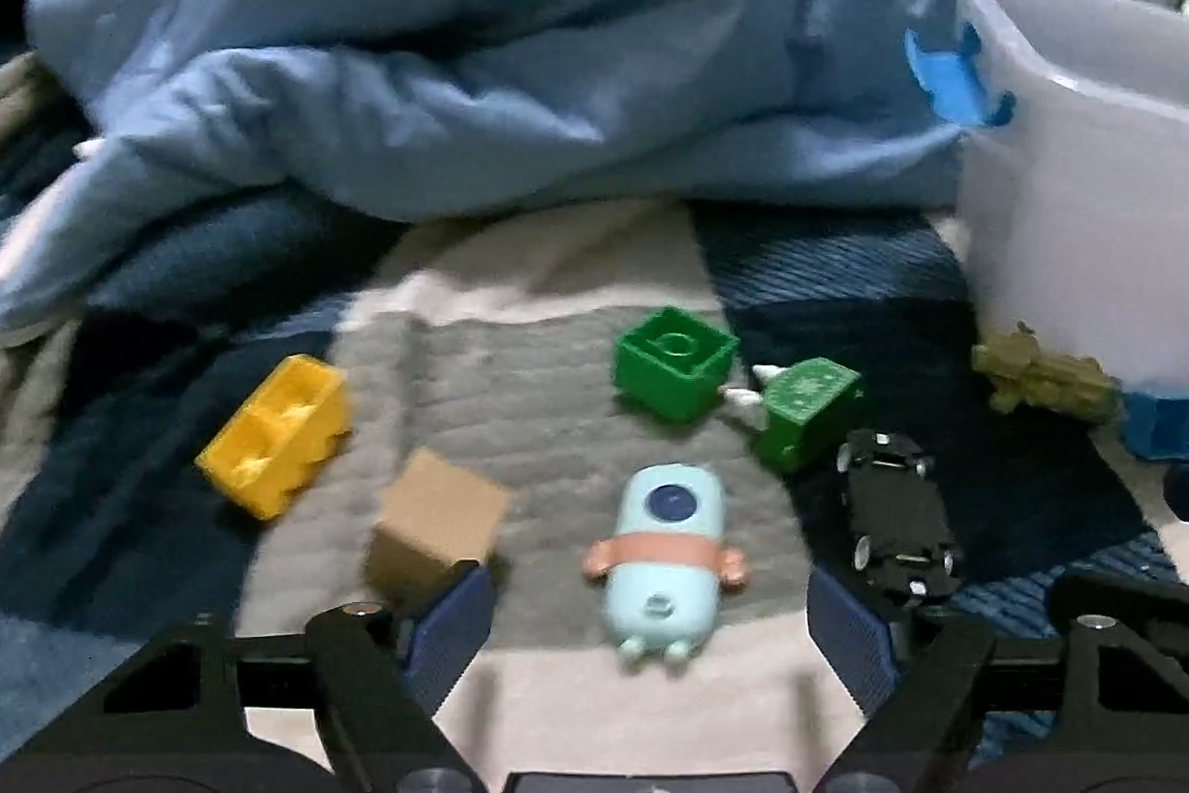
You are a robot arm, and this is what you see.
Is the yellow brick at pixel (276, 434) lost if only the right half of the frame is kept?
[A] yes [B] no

A

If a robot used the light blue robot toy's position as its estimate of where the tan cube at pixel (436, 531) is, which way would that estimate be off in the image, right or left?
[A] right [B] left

A

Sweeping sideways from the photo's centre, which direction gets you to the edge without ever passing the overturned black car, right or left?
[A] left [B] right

A

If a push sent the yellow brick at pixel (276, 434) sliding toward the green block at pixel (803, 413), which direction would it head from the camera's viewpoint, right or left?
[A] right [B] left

A

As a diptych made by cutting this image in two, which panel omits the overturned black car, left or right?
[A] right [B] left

B

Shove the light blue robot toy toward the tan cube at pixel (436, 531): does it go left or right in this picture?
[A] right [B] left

B

